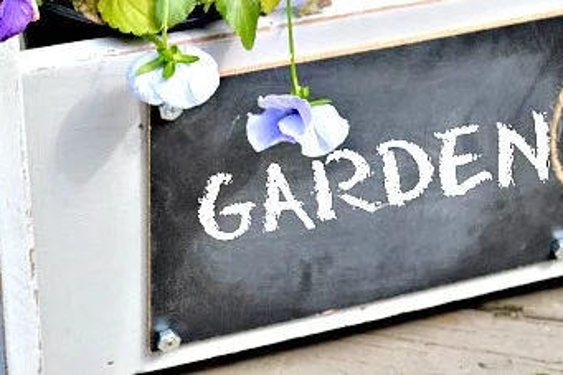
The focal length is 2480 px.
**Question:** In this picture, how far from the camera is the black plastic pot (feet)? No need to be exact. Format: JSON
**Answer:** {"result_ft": 4}

